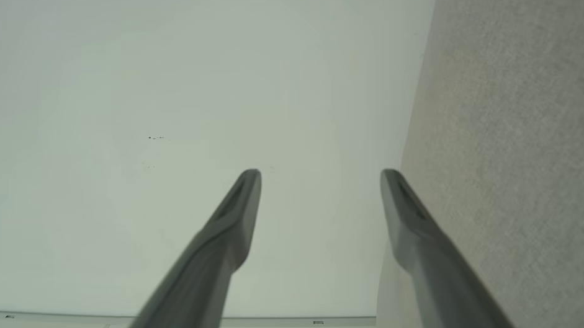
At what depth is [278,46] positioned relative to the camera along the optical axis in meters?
0.56

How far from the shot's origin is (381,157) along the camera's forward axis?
678 mm

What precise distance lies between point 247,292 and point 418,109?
0.88 meters

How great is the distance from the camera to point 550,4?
14.9 centimetres

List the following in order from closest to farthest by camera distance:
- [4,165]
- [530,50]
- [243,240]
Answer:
1. [243,240]
2. [530,50]
3. [4,165]

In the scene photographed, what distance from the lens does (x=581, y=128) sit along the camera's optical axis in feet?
0.43

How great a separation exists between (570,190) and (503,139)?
60 millimetres

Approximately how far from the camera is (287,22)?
53.0 cm

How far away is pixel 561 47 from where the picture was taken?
5.57 inches

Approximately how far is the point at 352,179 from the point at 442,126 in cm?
43.7

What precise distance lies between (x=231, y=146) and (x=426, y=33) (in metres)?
0.45

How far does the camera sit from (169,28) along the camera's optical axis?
555mm

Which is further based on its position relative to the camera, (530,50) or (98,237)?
(98,237)

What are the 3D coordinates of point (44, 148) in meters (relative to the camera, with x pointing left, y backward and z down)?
(0.572, -0.733, -0.036)

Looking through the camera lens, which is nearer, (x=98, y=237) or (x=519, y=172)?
(x=519, y=172)

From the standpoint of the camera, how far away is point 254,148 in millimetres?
692

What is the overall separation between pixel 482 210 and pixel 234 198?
204 millimetres

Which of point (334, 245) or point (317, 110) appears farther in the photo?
point (334, 245)

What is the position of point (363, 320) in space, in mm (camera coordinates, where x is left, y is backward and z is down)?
(-268, -1116, 590)

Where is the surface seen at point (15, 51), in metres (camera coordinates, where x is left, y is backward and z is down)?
(0.531, -0.599, -0.217)

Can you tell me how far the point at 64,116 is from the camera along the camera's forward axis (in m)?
0.68

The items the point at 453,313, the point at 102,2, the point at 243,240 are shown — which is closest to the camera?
the point at 453,313

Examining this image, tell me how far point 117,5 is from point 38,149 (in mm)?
422
